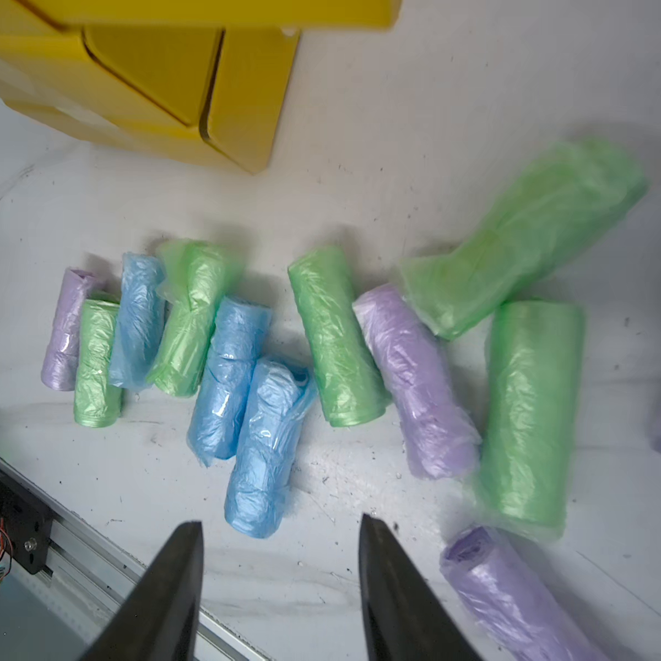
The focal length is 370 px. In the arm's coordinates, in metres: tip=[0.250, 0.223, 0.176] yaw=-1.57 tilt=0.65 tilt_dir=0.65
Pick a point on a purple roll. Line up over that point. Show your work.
Purple roll: pixel (440, 434)
Where the gripper would land: (386, 423)
Error right in the picture ≈ 0.034 m
Error up in the picture ≈ 0.004 m
Picture right, in the arm's axes = (cos(yaw), sin(yaw)) = (cos(-1.57), sin(-1.57)) = (0.001, -1.000)
Picture up, in the arm's axes = (-sin(yaw), cos(yaw)) = (1.000, 0.001)
Move = error right · picture right + error up · picture up = 0.034 · (0.001, -1.000) + 0.004 · (1.000, 0.001) = (0.004, -0.034) m
New position = tip + move = (0.250, 0.223) + (0.004, -0.034) = (0.254, 0.189) m
Distance to move = √(0.004² + (-0.034)²) = 0.034 m
Lined up before moving (within 0.02 m)? 0.034 ≥ 0.02, so no
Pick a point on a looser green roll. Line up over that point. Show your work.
Looser green roll: pixel (356, 397)
Where the gripper would land: (386, 423)
Error right in the picture ≈ -0.012 m
Error up in the picture ≈ 0.019 m
Picture right, in the arm's axes = (cos(yaw), sin(yaw)) = (cos(-1.57), sin(-1.57)) = (0.001, -1.000)
Picture up, in the arm's axes = (-sin(yaw), cos(yaw)) = (1.000, 0.001)
Move = error right · picture right + error up · picture up = -0.012 · (0.001, -1.000) + 0.019 · (1.000, 0.001) = (0.019, 0.012) m
New position = tip + move = (0.250, 0.223) + (0.019, 0.012) = (0.269, 0.235) m
Distance to move = √(0.019² + 0.012²) = 0.022 m
Lined up before moving (within 0.02 m)? 0.022 ≥ 0.02, so no
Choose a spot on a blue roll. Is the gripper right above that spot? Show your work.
Blue roll: pixel (282, 395)
Where the gripper would land: (386, 423)
Error right in the picture ≈ -0.060 m
Error up in the picture ≈ 0.018 m
Picture right, in the arm's axes = (cos(yaw), sin(yaw)) = (cos(-1.57), sin(-1.57)) = (0.001, -1.000)
Picture up, in the arm's axes = (-sin(yaw), cos(yaw)) = (1.000, 0.001)
Move = error right · picture right + error up · picture up = -0.060 · (0.001, -1.000) + 0.018 · (1.000, 0.001) = (0.018, 0.060) m
New position = tip + move = (0.250, 0.223) + (0.018, 0.060) = (0.268, 0.283) m
Distance to move = √(0.018² + 0.060²) = 0.063 m
Lined up (within 0.02 m)? 0.063 ≥ 0.02, so no
